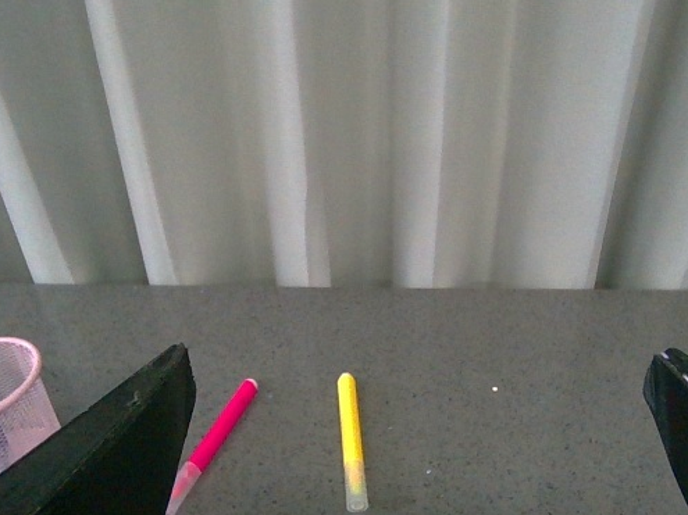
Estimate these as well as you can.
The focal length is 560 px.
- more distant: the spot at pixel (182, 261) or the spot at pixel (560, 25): spot at pixel (182, 261)
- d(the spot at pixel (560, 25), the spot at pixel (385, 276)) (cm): 34
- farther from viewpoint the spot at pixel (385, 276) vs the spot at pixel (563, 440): spot at pixel (385, 276)
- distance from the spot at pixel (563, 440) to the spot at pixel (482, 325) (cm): 16
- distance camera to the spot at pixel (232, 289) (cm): 65
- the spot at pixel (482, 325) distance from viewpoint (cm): 58
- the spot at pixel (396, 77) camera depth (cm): 55
